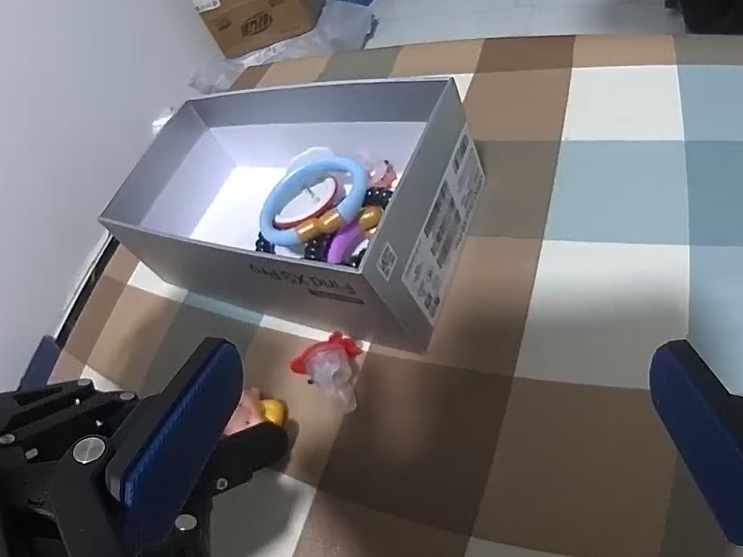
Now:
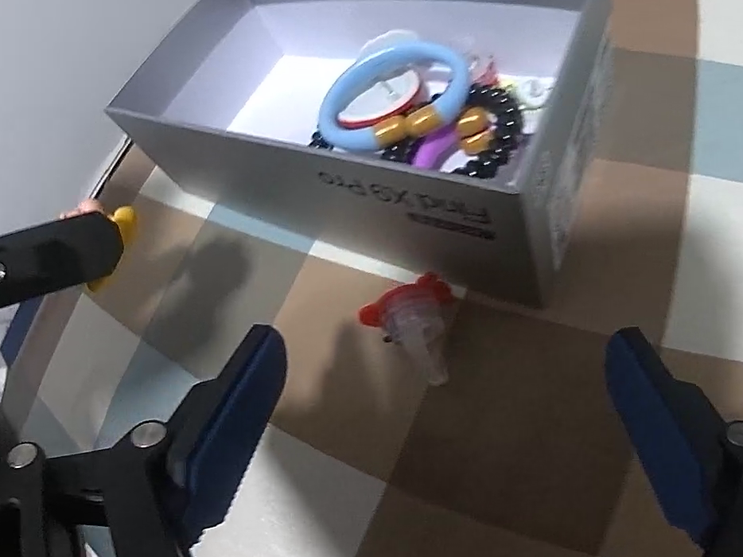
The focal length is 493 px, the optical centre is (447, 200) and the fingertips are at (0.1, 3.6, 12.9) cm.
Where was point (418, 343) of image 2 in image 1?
[331, 383]
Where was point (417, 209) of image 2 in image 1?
[313, 287]
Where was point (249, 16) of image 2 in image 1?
[205, 136]
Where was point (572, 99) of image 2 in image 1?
[419, 199]
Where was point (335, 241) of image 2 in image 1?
[277, 314]
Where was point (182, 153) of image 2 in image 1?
[159, 253]
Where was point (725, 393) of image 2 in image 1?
[566, 409]
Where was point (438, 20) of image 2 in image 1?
[344, 137]
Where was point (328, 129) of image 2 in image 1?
[266, 230]
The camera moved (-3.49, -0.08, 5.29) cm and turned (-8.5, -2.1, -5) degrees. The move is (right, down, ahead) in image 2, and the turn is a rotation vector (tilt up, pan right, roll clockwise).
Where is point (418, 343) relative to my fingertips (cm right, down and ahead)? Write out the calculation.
In image 1: (331, 383)
Lens distortion: too large to triangulate
Estimated depth ≈ 13.3 cm
Right of the camera = (x - centre x) · depth / focal length = (418 - 447) · 13.3 / 493 = -0.8 cm
Down from the camera = (y - centre y) · depth / focal length = (343 - 200) · 13.3 / 493 = 3.9 cm
From the fingertips = (right, down, depth) - fingertips = (-0.8, 3.9, 13.3) - (0.1, 3.6, 12.9) = (-0.9, 0.3, 0.4) cm
Would the fingertips close on that exact spot? yes
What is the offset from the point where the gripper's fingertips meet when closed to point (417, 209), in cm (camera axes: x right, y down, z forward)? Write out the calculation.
In image 1: (313, 287)
Lens distortion: small
Corrected for the turn = (313, 287) rotated by (8.5, 2.1, 5) degrees = (330, 202)
Parallax in x = 330 - 417 = -87 px
Pixels from centre = 330 - 447 = -117 px
Depth = (focal length · move right - pixels from centre · move ahead) / parallax = (493 · (-3.49) - (-117) · 5.29) / (-87) = (-1720.57 - (-618.93)) / (-87) = -1101.64 / (-87) = 12.7 cm
Right of the camera = (x - centre x) · depth / focal length = (417 - 447) · 12.7 / 493 = -0.8 cm
Down from the camera = (y - centre y) · depth / focal length = (209 - 200) · 12.7 / 493 = 0.2 cm
From the fingertips = (right, down, depth) - fingertips = (-0.8, 0.2, 12.7) - (0.1, 3.6, 12.9) = (-0.9, -3.4, -0.2) cm
Would the fingertips close on that exact spot? no
